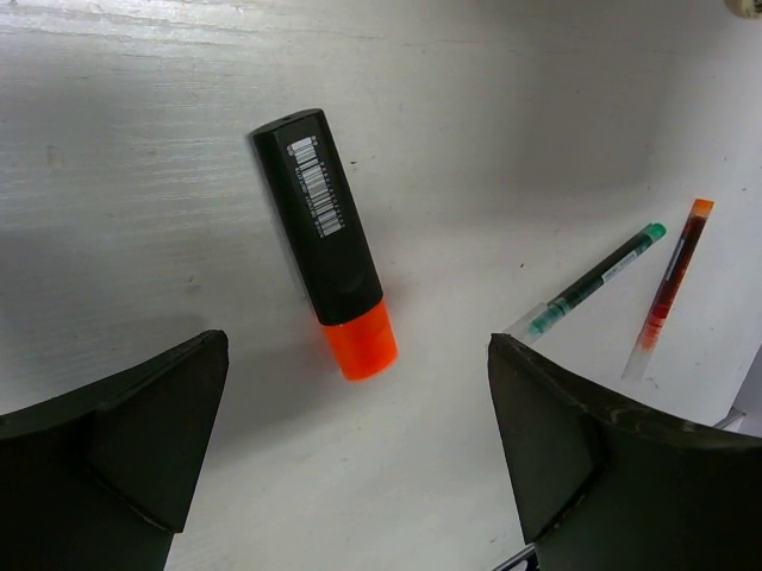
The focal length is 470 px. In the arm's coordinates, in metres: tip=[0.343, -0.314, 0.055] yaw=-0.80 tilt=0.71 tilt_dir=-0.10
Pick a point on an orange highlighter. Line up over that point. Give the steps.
Orange highlighter: pixel (324, 244)
Going straight down, the gripper lands at: (314, 307)
Offset right in the image ≈ 0.004 m
Offset up in the image ≈ 0.026 m
Image right, in the arm's axes = (cos(yaw), sin(yaw)) = (cos(-0.80), sin(-0.80)) = (0.697, -0.717)
Image up, in the arm's axes = (-sin(yaw), cos(yaw)) = (0.717, 0.697)
Move = offset right × image right + offset up × image up = 0.004 × (0.697, -0.717) + 0.026 × (0.717, 0.697) = (0.021, 0.015) m
Target = tip + move = (0.343, -0.314) + (0.021, 0.015) = (0.364, -0.299) m
Length of the move = √(0.021² + 0.015²) = 0.026 m
Already lined up (within 0.02 m)? 0.026 ≥ 0.02, so no
